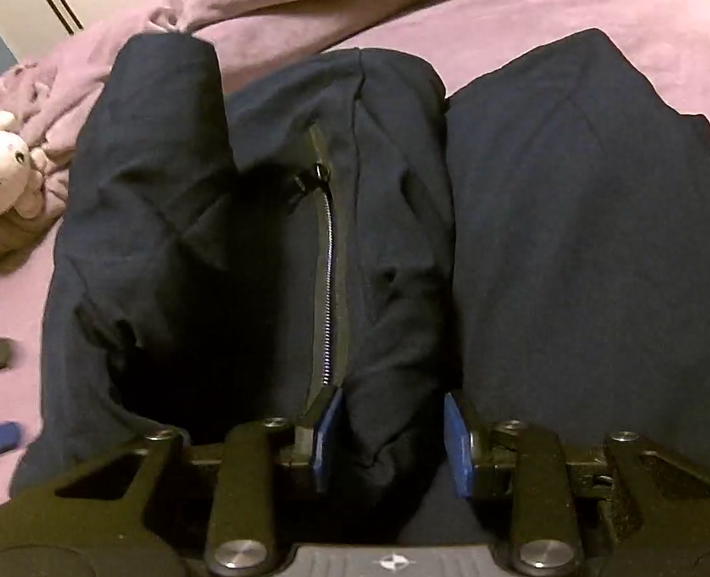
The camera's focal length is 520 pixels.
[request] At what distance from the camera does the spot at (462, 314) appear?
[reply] 6.8 inches
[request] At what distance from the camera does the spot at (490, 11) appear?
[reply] 19.2 inches
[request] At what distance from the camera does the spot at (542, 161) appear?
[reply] 7.5 inches
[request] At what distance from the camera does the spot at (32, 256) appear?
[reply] 30.7 inches
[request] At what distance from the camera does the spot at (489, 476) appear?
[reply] 3.6 inches
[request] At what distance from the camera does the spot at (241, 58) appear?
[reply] 26.1 inches
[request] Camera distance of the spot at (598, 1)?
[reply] 15.7 inches
